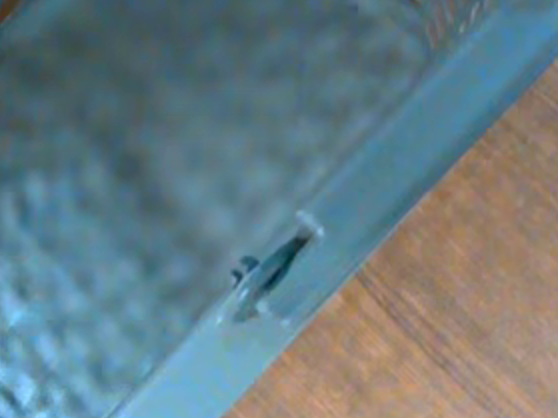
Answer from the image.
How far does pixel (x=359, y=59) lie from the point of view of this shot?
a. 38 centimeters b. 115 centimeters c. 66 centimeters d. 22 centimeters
a

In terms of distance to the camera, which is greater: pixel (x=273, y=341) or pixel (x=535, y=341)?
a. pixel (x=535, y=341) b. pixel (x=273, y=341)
a

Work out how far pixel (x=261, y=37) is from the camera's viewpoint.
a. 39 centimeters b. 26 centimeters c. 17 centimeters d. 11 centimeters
a

